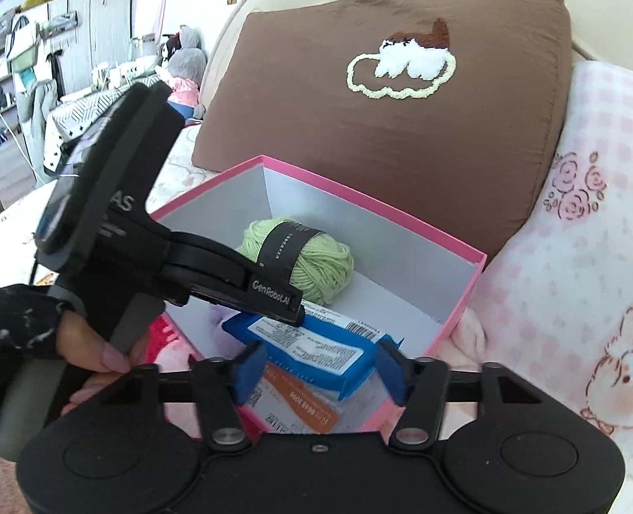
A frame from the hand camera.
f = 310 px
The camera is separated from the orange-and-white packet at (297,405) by 207 mm.
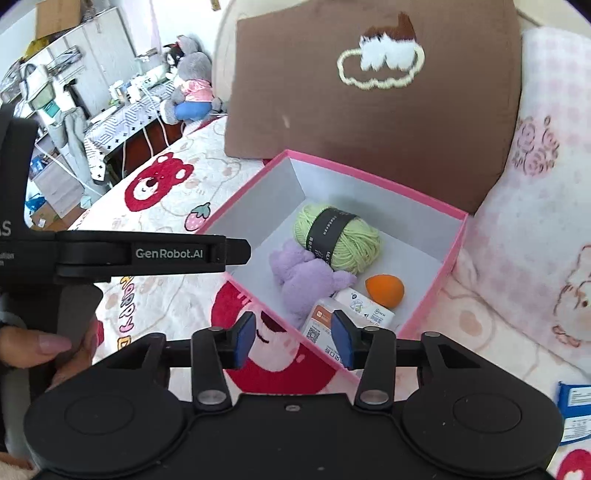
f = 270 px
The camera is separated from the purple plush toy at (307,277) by 343 mm.
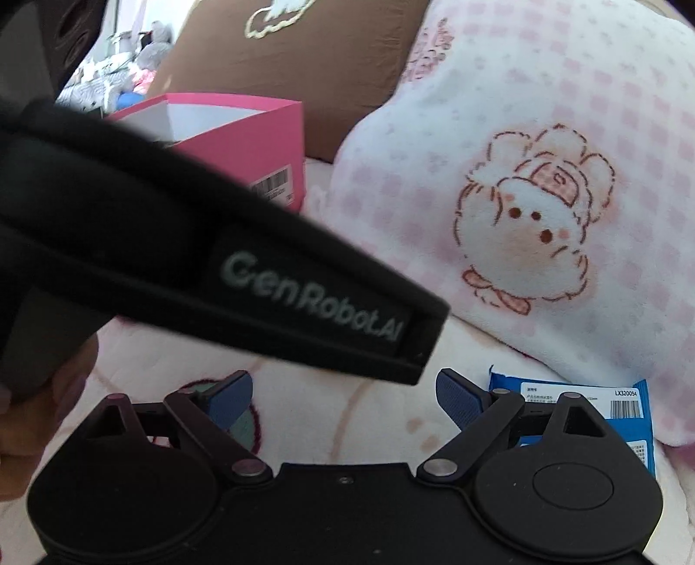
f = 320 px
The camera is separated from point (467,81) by 198 mm.
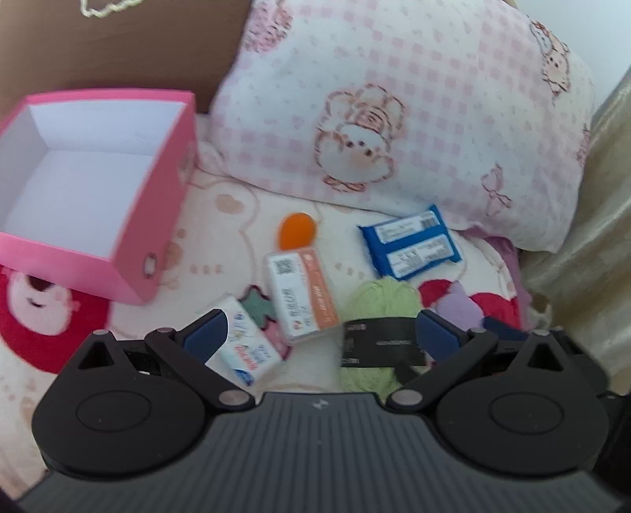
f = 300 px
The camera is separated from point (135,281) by 207 mm.
